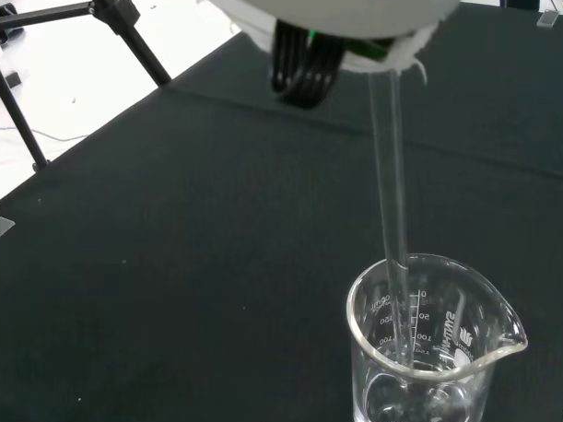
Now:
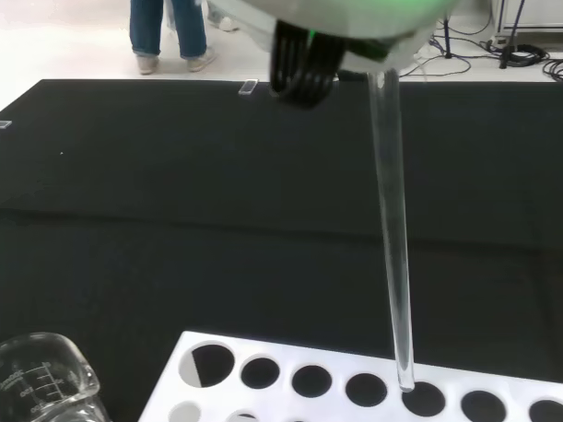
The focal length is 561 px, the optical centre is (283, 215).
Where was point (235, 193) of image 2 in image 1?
[556, 137]
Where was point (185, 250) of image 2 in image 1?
[503, 193]
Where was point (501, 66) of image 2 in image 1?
out of view
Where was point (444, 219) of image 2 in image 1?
out of view
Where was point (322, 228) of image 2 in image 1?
out of view
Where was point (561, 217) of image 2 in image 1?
out of view
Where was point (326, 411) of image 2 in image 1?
out of view
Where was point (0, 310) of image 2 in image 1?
[296, 219]
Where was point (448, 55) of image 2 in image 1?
out of view
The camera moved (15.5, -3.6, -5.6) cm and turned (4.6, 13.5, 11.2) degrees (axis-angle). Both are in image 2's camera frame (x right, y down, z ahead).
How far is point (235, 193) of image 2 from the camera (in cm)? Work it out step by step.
Same point in image 1: (556, 137)
Lens distortion: small
Without the rotation = (556, 137) rotated by (-4.6, -13.5, -11.2) degrees = (392, 152)
Disparity in x = 392 − 235 = 157 px
Pixels from centre = 392 − 283 = 109 px
Depth = (focal length × move right − pixels from centre × move ahead) ÷ disparity = (561 × 15.5 − 109 × (-5.6)) ÷ 157 = (8695.5 − (-610.4)) ÷ 157 = 9305.9 ÷ 157 = 59.3 cm
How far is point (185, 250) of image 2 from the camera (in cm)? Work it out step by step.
Same point in image 1: (503, 193)
Lens distortion: small
Without the rotation = (503, 193) rotated by (-4.6, -13.5, -11.2) degrees = (358, 211)
Disparity in x = 358 − 185 = 173 px
Pixels from centre = 358 − 283 = 75 px
Depth = (focal length × move right − pixels from centre × move ahead) ÷ disparity = (561 × 15.5 − 75 × (-5.6)) ÷ 173 = (8695.5 − (-420)) ÷ 173 = 9115.5 ÷ 173 = 52.7 cm
